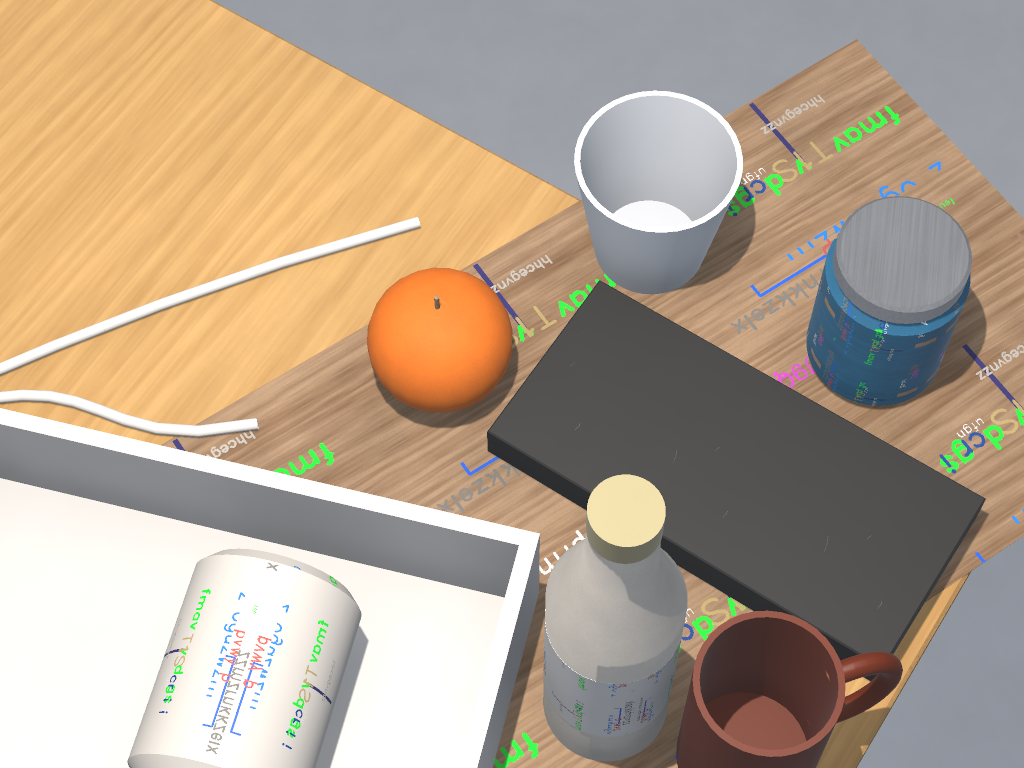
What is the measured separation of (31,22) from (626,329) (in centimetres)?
39.9

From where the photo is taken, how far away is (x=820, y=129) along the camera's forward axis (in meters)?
1.122

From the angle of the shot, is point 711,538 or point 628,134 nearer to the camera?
point 711,538

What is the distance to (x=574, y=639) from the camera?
2.739ft

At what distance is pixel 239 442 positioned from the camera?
103.7 centimetres

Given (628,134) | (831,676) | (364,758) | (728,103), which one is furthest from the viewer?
(728,103)

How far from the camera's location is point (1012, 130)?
217.6 cm

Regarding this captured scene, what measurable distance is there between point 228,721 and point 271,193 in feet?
1.104

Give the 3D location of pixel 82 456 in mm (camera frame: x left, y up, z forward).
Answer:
(206, -35, 970)

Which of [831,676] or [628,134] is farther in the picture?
[628,134]

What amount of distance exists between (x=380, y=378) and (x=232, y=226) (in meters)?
0.145

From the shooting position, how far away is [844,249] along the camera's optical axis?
96.9 centimetres

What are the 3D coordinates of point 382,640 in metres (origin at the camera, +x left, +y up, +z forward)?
(0.063, -0.125, 0.985)

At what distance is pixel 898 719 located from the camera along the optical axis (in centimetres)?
187.9

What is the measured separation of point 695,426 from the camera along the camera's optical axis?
1.012 meters

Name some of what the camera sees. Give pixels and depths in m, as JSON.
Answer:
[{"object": "cup", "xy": [655, 185], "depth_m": 1.087}, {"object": "mug", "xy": [773, 694], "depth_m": 0.962}]

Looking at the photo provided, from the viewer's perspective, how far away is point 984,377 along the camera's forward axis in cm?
105.1

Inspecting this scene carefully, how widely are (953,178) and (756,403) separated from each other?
0.192 m
